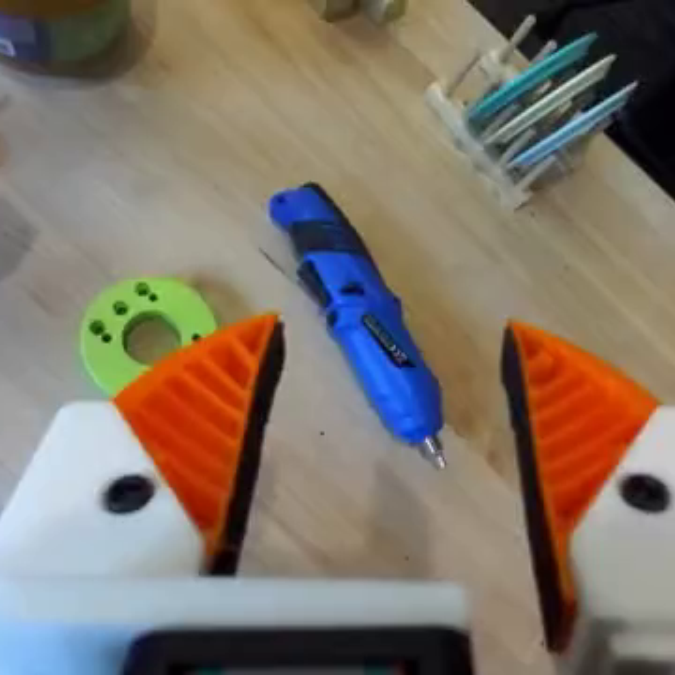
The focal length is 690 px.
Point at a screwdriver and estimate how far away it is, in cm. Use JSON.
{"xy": [360, 338], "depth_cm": 46.9}
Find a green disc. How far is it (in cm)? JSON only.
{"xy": [143, 332], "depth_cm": 47.0}
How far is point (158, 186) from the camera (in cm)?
50.2
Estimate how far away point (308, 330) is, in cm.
50.4
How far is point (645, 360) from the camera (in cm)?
57.9
